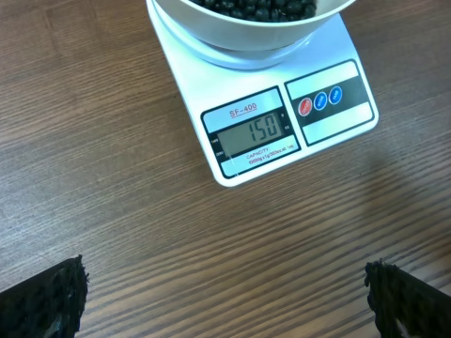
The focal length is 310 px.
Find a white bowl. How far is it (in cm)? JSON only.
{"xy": [235, 34], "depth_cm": 17.3}
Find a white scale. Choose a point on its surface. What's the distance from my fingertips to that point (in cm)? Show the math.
Where the fingertips would meet: pixel (231, 277), depth ≈ 9.5 cm
White scale: pixel (281, 103), depth ≈ 24.4 cm
Forward = object depth − fingertip depth = 24.4 − 9.5 = 14.9 cm
Right of the fingertips ≈ 3.8 cm
Down from the fingertips ≈ -8.7 cm
Distance = √(forward² + right² + down²) = √(14.9² + 3.8² + (-8.7)²) = 17.7 cm
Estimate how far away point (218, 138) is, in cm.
23.5
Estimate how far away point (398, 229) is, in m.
0.27
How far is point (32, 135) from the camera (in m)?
0.23
